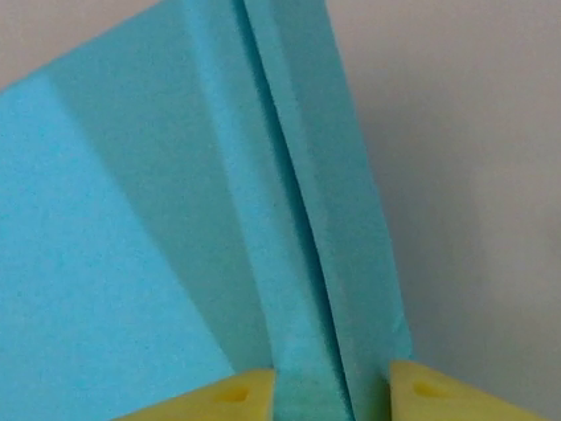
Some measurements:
> distance the point at (x=298, y=221) and pixel (x=409, y=276)
Around 0.065 metres, point to point.
> What's the camera's distance to the point at (x=298, y=221)?
That's 0.086 metres.
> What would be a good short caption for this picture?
Folded blue paper between yellow gripper tips
> Measure the straight-line distance from pixel (x=516, y=139) to pixel (x=1, y=322).
I'd say 0.143 metres.
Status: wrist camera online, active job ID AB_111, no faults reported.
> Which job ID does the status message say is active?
The active job ID is AB_111.
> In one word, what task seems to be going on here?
Folding
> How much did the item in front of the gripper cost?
The photo can't show what it cost.
> How far is pixel (x=319, y=256) from where the picture was taken?
Depth: 0.086 metres.
